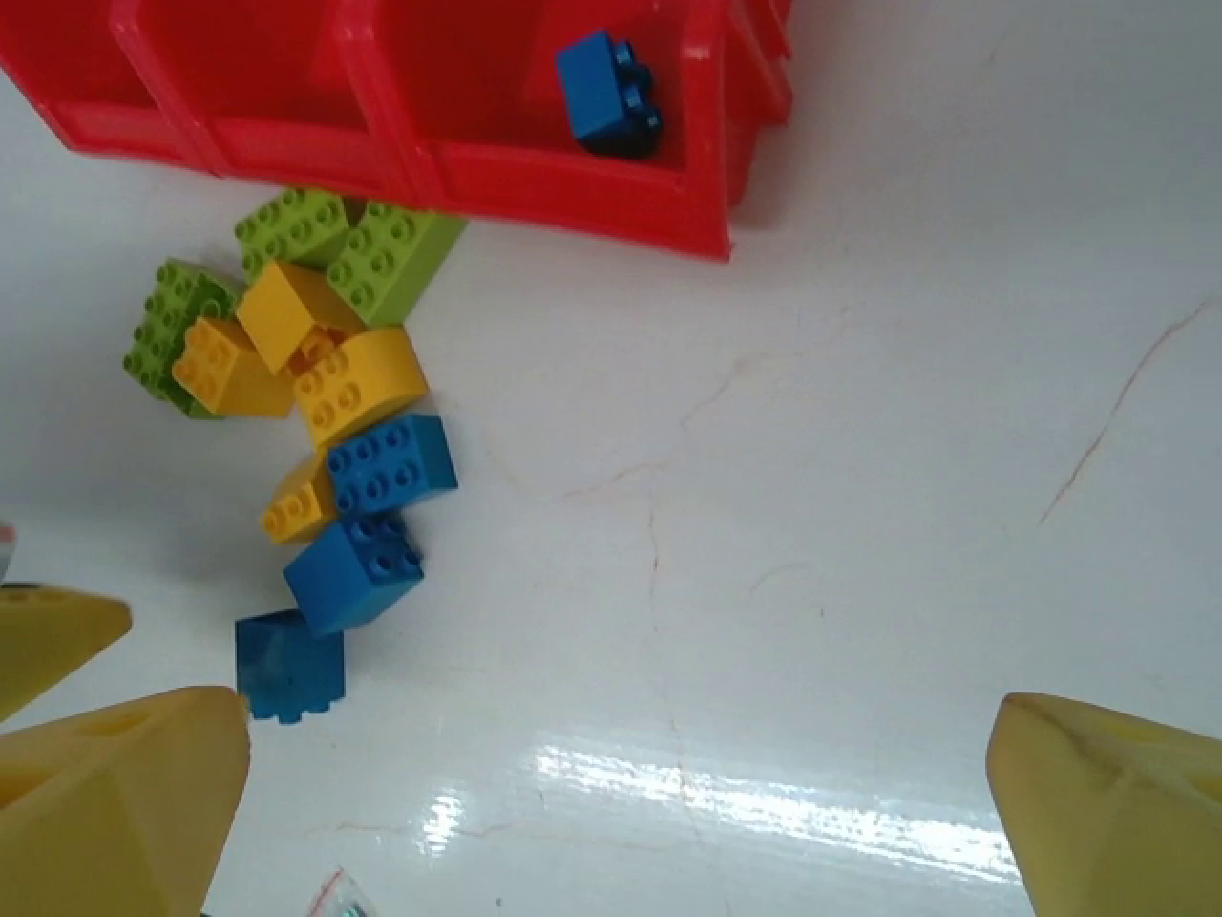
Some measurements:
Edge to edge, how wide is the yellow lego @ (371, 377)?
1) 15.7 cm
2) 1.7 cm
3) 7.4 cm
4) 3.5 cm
4

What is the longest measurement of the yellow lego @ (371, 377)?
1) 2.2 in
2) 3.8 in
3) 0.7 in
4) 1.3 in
1

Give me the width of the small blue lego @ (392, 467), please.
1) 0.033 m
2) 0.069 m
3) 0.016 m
1

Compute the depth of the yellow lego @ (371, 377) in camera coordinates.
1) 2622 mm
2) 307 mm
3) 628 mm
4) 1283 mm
2

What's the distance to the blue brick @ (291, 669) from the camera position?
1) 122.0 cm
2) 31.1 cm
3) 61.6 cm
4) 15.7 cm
2

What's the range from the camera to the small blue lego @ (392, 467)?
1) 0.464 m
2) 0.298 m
2

